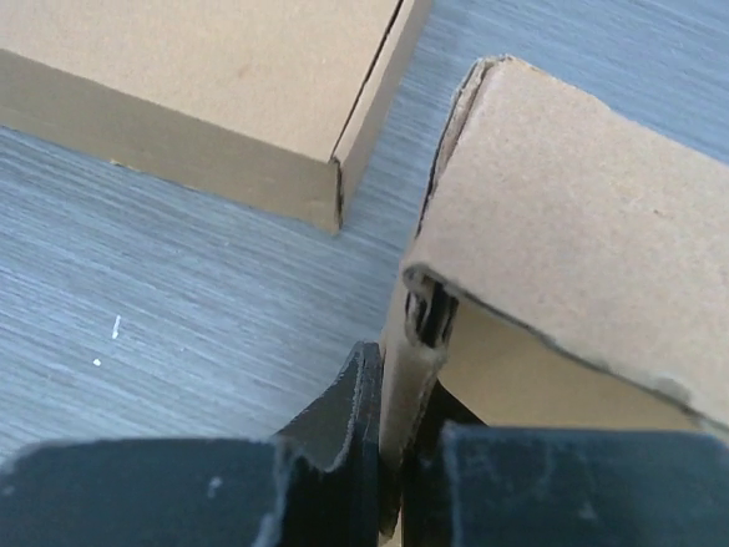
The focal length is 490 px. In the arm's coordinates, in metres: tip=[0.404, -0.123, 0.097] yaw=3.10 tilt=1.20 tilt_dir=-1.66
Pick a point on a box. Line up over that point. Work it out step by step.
Box: at (253, 102)
Where the gripper would land: (369, 396)
Gap right in the image: about -0.053 m
Gap up in the image: about 0.109 m
Image right, in the arm's axes = (cos(yaw), sin(yaw)) = (cos(3.10), sin(3.10)) = (-0.999, 0.042)
Image up, in the arm's axes = (-sin(yaw), cos(yaw)) = (-0.042, -0.999)
Move = gap right * image right + gap up * image up = -0.053 * (-0.999, 0.042) + 0.109 * (-0.042, -0.999) = (0.048, -0.111) m
Goal = tip + move = (0.404, -0.123) + (0.048, -0.111) = (0.452, -0.234) m
Distance to move = sqrt(0.048^2 + (-0.111)^2) = 0.121 m
Lined up to begin with (within 0.02 m)? 0.121 >= 0.02, so no
